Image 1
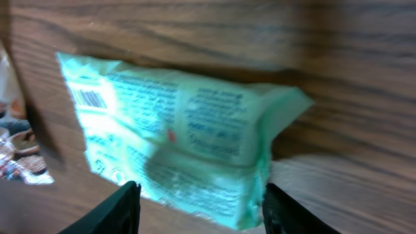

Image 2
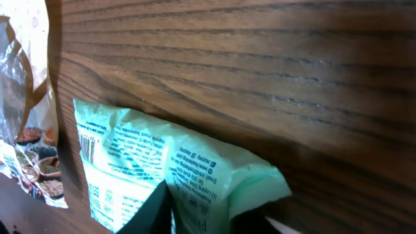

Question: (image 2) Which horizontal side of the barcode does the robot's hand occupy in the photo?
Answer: Right.

